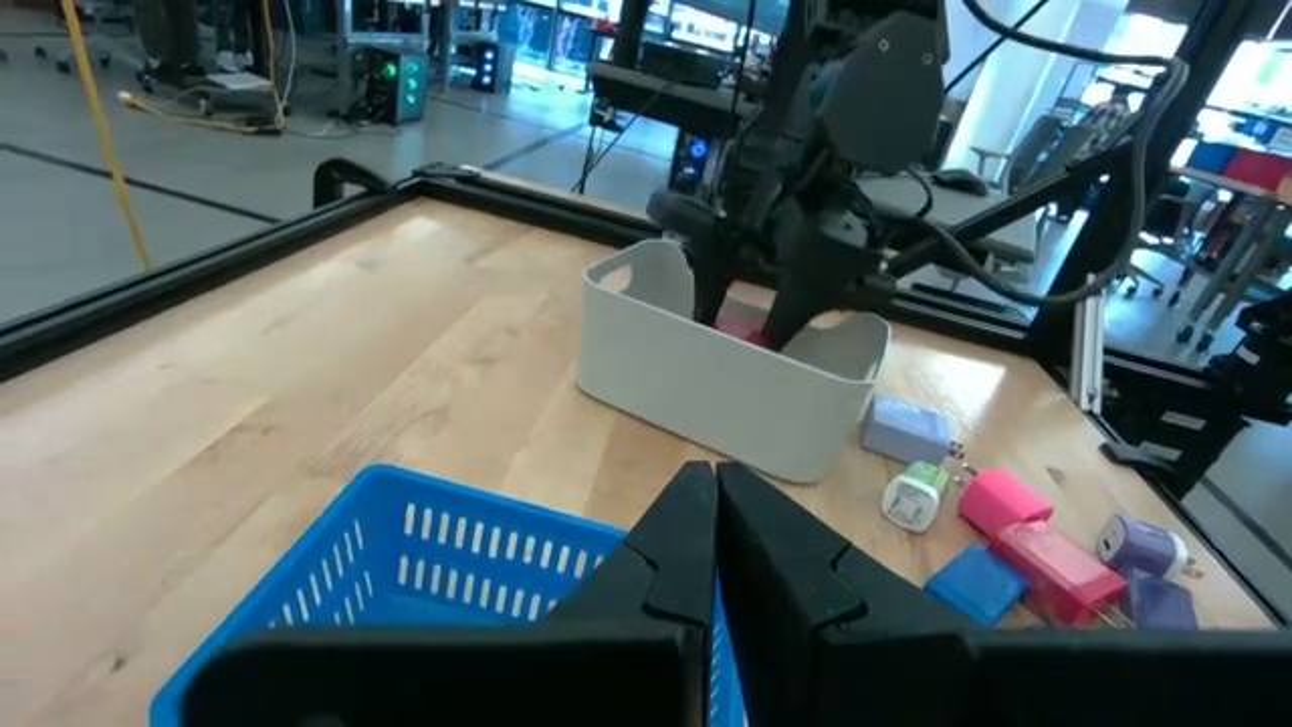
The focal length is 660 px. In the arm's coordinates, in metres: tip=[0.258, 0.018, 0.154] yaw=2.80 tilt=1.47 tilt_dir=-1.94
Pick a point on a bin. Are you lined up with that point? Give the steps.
Bin: pixel (705, 374)
Where the gripper would land, going straight down: below the picture
Offset right in the picture ≈ 0.050 m
Offset up in the picture ≈ 0.278 m
Picture right, in the arm's axes = (cos(yaw), sin(yaw)) = (cos(2.80), sin(2.80)) = (-0.942, 0.335)
Picture up, in the arm's axes = (-sin(yaw), cos(yaw)) = (-0.335, -0.942)
Move = offset right × picture right + offset up × picture up = 0.050 × (-0.942, 0.335) + 0.278 × (-0.335, -0.942) = (-0.140, -0.245) m
New position = tip + move = (0.258, 0.018) + (-0.140, -0.245) = (0.118, -0.227) m
Distance to move = √((-0.140)² + (-0.245)²) = 0.282 m
Lined up (within 0.02 m)? 0.282 ≥ 0.02, so no
